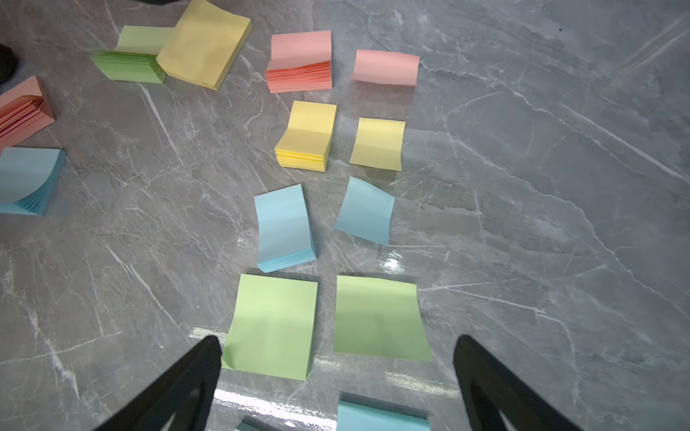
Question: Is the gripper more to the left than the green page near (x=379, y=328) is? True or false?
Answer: true

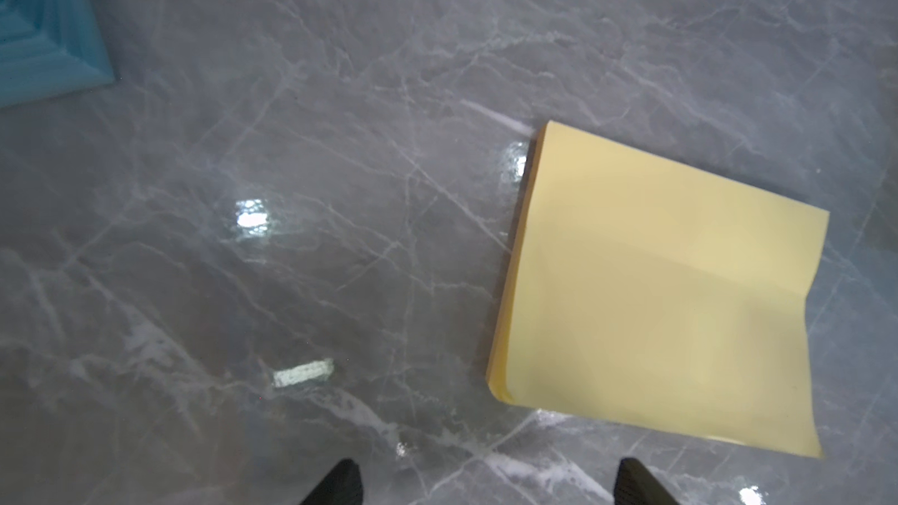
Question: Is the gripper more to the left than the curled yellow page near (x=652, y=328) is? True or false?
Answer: true

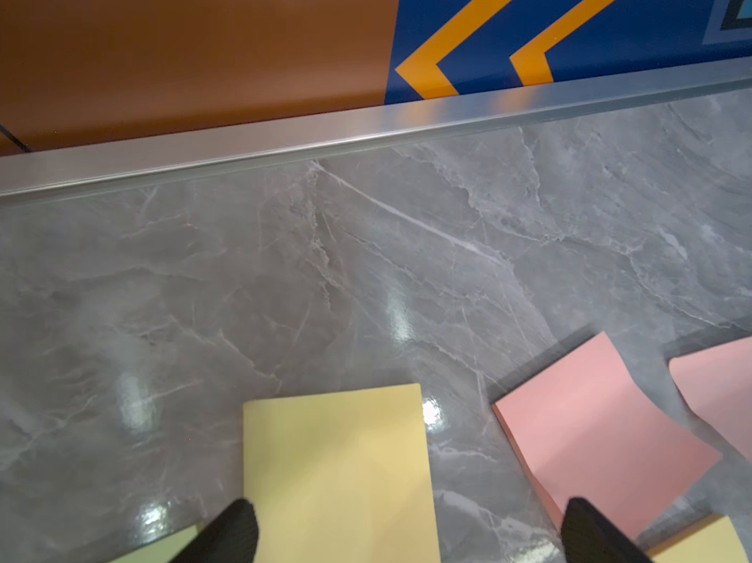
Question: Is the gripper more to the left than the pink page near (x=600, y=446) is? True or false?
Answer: true

